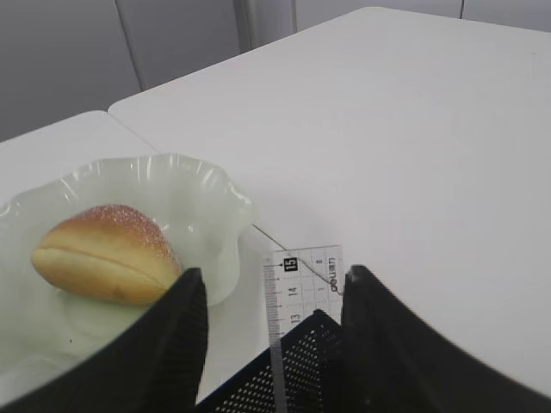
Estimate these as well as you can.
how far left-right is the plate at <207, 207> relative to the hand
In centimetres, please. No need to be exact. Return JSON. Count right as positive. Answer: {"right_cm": -5}
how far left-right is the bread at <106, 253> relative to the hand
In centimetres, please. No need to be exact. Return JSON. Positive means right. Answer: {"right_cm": -11}
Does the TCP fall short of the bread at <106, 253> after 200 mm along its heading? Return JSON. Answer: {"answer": false}
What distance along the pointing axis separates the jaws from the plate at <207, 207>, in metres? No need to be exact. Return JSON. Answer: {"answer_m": 0.22}
